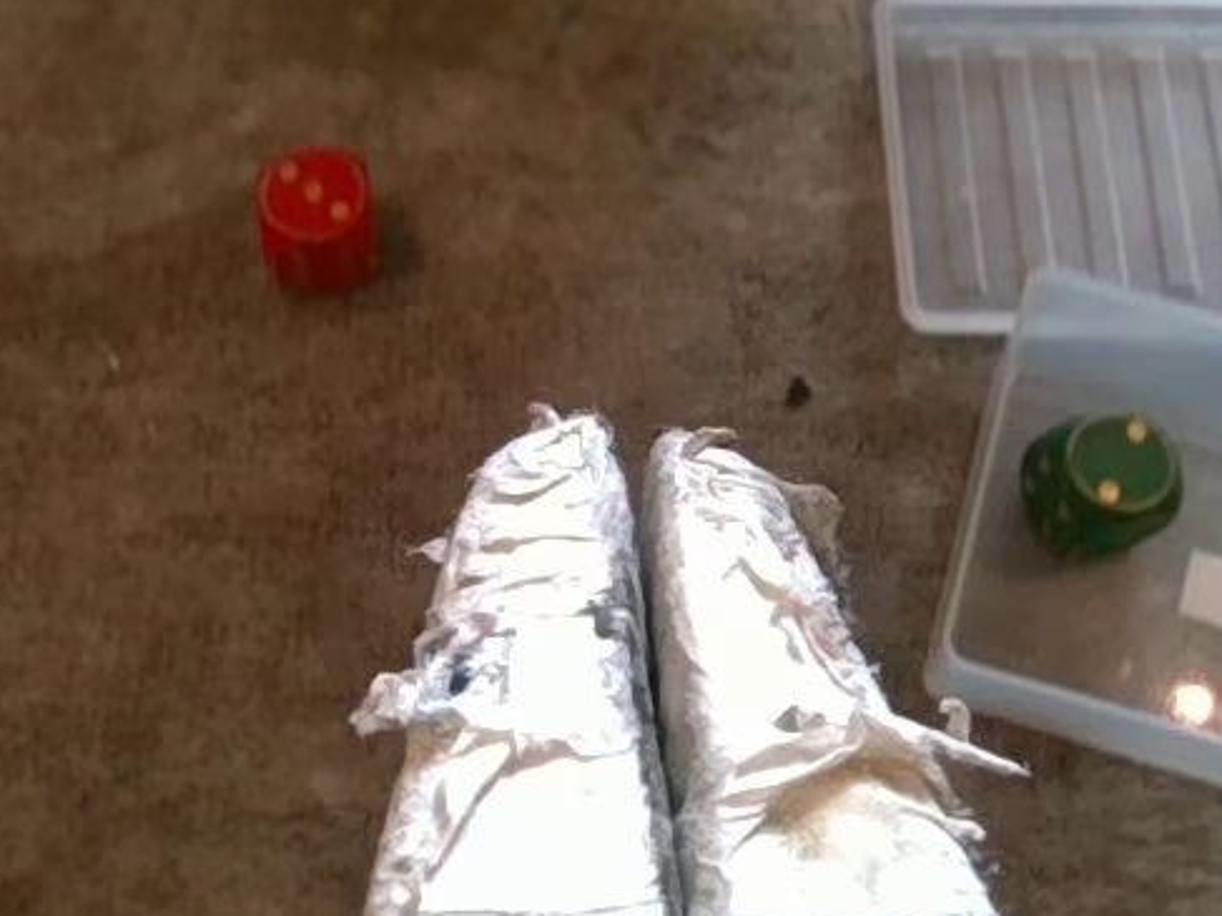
- Exchanging the red die @ x=312, y=181 with the green die @ x=1102, y=483, does the green die @ x=1102, y=483 travel toward the image's left or right side?
- Left.
- To nest the green die @ x=1102, y=483 onto the red die @ x=312, y=181, which horizontal direction must the green die @ x=1102, y=483 move as the camera sees it: right or left?
- Left.
